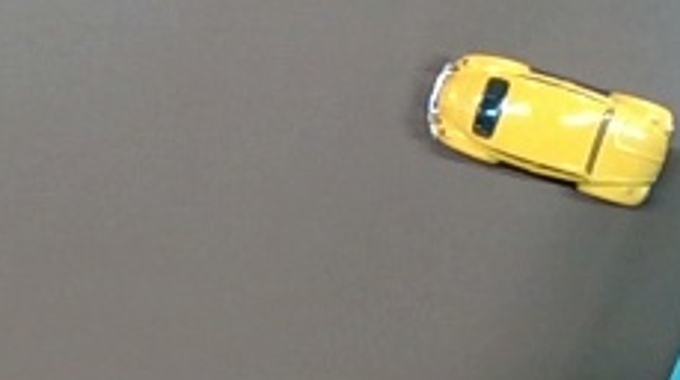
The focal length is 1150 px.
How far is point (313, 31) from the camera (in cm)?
53.4
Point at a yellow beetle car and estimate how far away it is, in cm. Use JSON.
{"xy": [503, 114], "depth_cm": 50.6}
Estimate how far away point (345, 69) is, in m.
0.536
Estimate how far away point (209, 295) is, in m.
0.557
